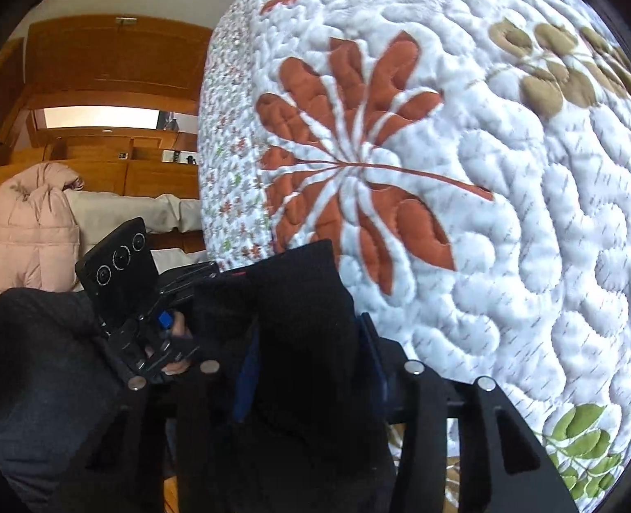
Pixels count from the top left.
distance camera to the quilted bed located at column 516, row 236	0.072 m
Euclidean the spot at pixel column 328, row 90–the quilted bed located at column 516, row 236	0.129 m
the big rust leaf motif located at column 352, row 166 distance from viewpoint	0.122 m
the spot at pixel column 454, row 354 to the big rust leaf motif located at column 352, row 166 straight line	0.103 m
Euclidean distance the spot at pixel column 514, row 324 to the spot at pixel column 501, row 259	0.027 m
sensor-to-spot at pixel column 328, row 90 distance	0.130 m
